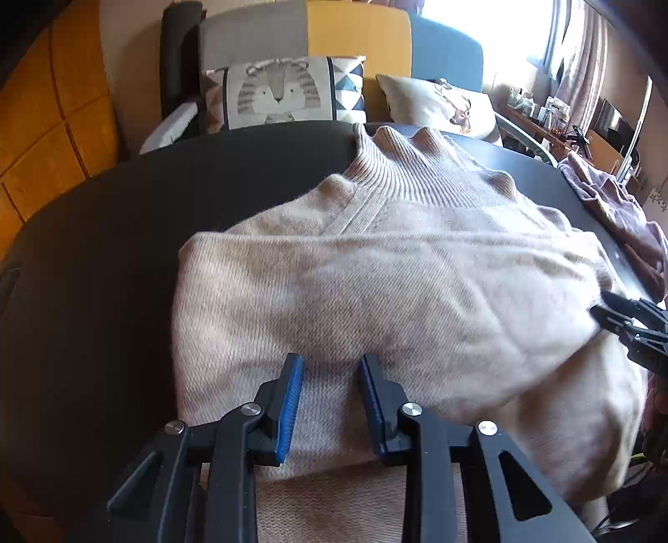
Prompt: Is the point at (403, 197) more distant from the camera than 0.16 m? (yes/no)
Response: yes

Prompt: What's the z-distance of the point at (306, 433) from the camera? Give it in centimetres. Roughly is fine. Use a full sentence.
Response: The camera is separated from the point at (306, 433) by 10 cm.

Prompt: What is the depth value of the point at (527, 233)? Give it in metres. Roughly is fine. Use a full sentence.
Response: The point at (527, 233) has a depth from the camera of 0.21 m.

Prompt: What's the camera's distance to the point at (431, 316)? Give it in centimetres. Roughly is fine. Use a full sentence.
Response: The point at (431, 316) lies at roughly 13 cm from the camera.

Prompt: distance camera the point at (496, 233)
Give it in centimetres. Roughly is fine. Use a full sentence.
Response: Seen from the camera, the point at (496, 233) lies at a depth of 20 cm.

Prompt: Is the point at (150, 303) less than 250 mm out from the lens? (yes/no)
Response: yes

